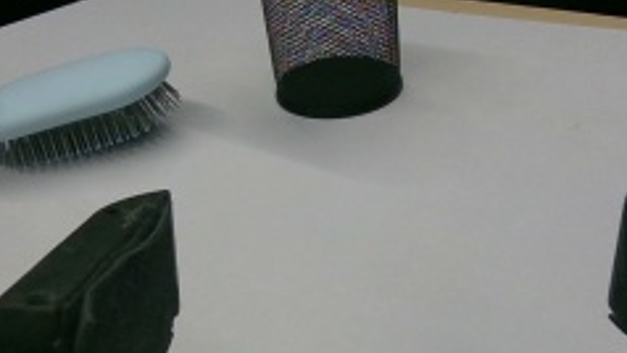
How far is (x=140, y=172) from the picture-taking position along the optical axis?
0.318m

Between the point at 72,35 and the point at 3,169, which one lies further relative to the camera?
the point at 72,35

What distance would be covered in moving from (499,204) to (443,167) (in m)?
0.040

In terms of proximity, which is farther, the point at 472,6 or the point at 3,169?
the point at 472,6

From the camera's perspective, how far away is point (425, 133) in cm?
31.8

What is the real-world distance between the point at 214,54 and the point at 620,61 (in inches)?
11.59

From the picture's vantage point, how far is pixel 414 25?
0.464 m

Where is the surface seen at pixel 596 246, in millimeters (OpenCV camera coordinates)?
(115, 28, 226)

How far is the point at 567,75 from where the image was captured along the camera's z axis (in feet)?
1.171

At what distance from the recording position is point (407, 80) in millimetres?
377

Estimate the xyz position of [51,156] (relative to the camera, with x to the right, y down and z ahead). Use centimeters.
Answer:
(-15.3, -1.2, 34.4)

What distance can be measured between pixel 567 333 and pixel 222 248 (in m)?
0.144

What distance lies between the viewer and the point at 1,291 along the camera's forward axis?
24.9cm

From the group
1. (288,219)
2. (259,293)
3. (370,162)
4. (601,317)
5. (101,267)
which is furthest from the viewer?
(370,162)

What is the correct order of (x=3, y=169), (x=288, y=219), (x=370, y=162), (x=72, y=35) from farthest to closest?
(x=72, y=35), (x=3, y=169), (x=370, y=162), (x=288, y=219)

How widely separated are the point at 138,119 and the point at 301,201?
5.01 inches

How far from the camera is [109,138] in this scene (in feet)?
1.123

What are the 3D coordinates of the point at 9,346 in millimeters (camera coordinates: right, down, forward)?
(-33, 19, 64)

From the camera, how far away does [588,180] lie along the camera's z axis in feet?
0.862

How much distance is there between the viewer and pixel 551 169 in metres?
0.273

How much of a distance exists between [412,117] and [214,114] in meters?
0.125

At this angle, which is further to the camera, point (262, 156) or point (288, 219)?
point (262, 156)

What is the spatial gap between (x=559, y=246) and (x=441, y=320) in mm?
64
